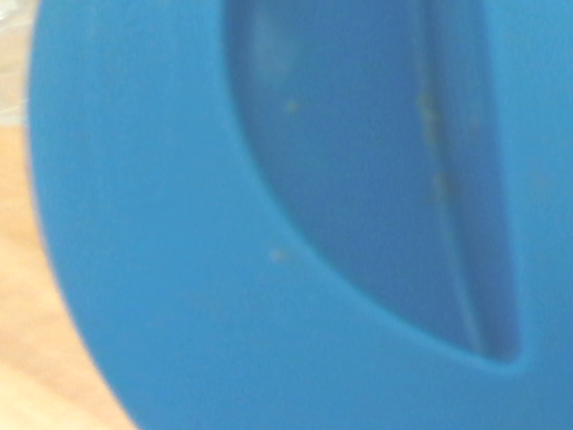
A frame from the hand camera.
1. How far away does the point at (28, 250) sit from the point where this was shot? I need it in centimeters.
44.2 cm.
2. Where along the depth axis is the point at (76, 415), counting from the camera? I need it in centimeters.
43.0 cm.
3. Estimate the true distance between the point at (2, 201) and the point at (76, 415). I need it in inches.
4.7 in.
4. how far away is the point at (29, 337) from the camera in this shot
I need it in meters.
0.434 m.
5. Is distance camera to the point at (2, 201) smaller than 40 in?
Yes.
